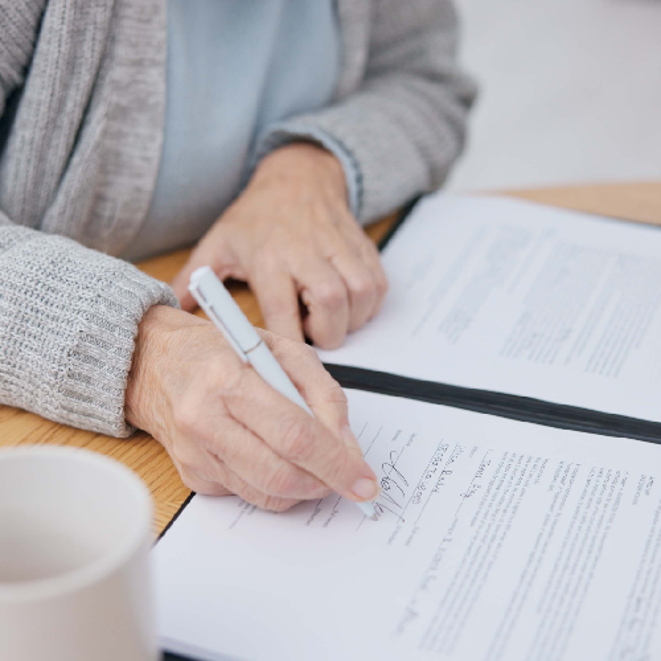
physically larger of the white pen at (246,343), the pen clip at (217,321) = The white pen
